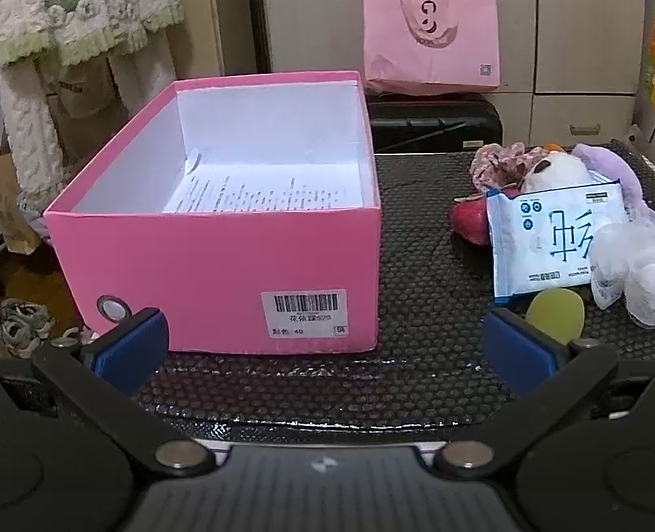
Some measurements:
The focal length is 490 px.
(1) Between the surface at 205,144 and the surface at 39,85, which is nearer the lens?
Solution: the surface at 205,144
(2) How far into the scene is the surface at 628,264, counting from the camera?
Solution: 293 mm
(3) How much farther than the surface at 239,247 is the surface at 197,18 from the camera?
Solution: 925 mm
